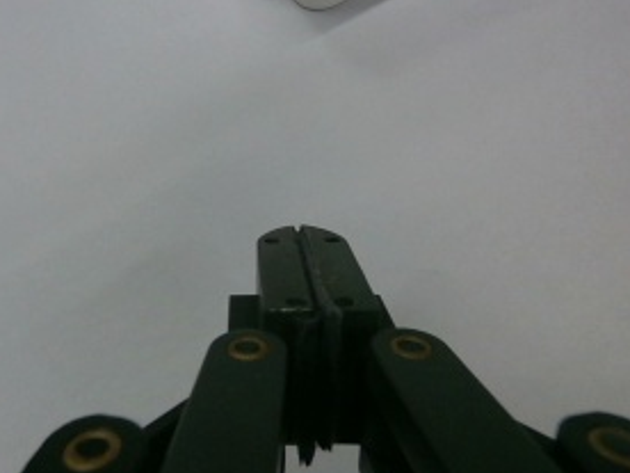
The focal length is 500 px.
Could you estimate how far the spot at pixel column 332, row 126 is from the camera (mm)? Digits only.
177
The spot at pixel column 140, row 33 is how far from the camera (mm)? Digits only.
192
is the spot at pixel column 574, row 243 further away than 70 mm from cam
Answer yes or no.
Yes.
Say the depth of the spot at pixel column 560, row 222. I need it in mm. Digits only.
166
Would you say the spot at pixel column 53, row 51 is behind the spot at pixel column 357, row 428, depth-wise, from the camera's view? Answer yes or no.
Yes.
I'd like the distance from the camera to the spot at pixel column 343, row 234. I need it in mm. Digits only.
165
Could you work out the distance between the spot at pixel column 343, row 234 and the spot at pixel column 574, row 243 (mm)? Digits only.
71
